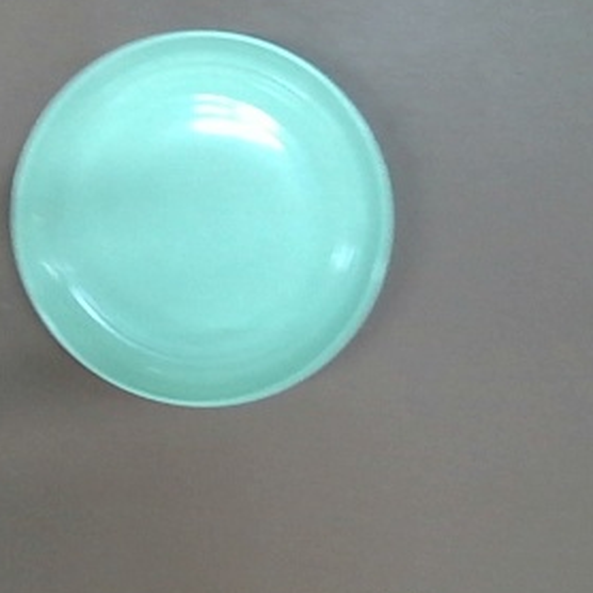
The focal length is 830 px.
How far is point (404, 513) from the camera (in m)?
0.492
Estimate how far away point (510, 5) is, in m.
0.423
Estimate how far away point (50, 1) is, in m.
0.435
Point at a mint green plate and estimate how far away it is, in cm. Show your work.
Pixel: (201, 205)
Edges: (11, 219), (391, 219)
Size in the image = 391 - 11 = 380 px
Actual size: about 19.9 cm
Depth = focal length * actual size / size in the image = 830 * 19.9 / 380 = 43.5 cm
